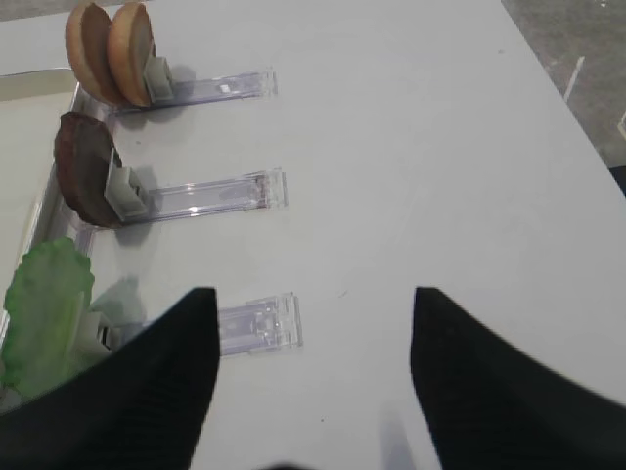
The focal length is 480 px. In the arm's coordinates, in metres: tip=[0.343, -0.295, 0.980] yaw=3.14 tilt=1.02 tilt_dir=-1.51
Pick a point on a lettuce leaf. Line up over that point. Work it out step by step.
Lettuce leaf: pixel (44, 305)
Going straight down, the gripper lands at: (347, 468)
Gap right in the picture ≈ -0.169 m
Gap up in the picture ≈ 0.074 m
Picture right, in the arm's axes = (cos(yaw), sin(yaw)) = (cos(3.14), sin(3.14)) = (-1.000, 0.002)
Picture up, in the arm's axes = (-sin(yaw), cos(yaw)) = (-0.002, -1.000)
Move = gap right × picture right + gap up × picture up = -0.169 × (-1.000, 0.002) + 0.074 × (-0.002, -1.000) = (0.169, -0.074) m
Target = tip + move = (0.343, -0.295) + (0.169, -0.074) = (0.512, -0.369) m
Distance to move = √(0.169² + (-0.074)²) = 0.184 m
Lined up before the move (within 0.02 m)? 0.184 ≥ 0.02, so no
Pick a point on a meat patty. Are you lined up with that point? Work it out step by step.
Meat patty: pixel (83, 166)
Going straight down, the gripper lands at: (347, 468)
Gap right in the picture ≈ -0.181 m
Gap up in the picture ≈ 0.186 m
Picture right, in the arm's axes = (cos(yaw), sin(yaw)) = (cos(3.14), sin(3.14)) = (-1.000, 0.002)
Picture up, in the arm's axes = (-sin(yaw), cos(yaw)) = (-0.002, -1.000)
Move = gap right × picture right + gap up × picture up = -0.181 × (-1.000, 0.002) + 0.186 × (-0.002, -1.000) = (0.181, -0.186) m
Target = tip + move = (0.343, -0.295) + (0.181, -0.186) = (0.524, -0.481) m
Distance to move = √(0.181² + (-0.186)²) = 0.260 m
Lined up (within 0.02 m)? 0.260 ≥ 0.02, so no
